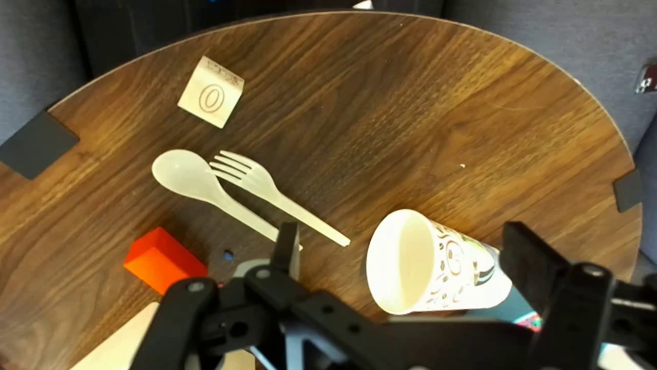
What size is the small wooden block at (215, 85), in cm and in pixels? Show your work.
Actual size: about 3.7 cm
Edge pixels: (199, 117), (225, 67)
Size in the image = sqrt((225 - 199)^2 + (117 - 67)^2) = 56 px
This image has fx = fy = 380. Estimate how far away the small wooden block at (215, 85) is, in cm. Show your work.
Depth = focal length * actual size / size in the image = 380 * 3.7 / 56 = 25.1 cm
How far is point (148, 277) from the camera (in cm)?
28.9
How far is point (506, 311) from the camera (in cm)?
37.2
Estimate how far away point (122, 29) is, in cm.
122.1
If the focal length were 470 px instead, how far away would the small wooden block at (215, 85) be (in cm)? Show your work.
Depth = focal length * actual size / size in the image = 470 * 3.7 / 56 = 31.1 cm
